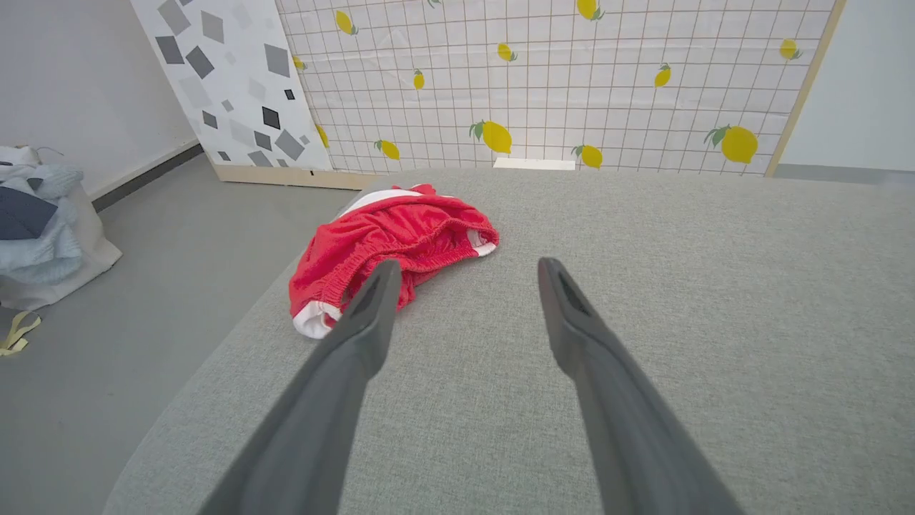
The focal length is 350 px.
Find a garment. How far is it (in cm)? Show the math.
Pixel: (411, 226)
Edge pixels: (290, 310), (462, 202)
Size in pixels = √((462 − 290)² + (310 − 202)²) = 203 px
Actual size ≈ 18.4 cm
Distance = focal length × actual size ÷ size in pixels = 350 × 18.4 ÷ 203 = 31.7 cm
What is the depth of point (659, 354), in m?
0.24
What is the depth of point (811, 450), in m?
0.18
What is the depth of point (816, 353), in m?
0.22
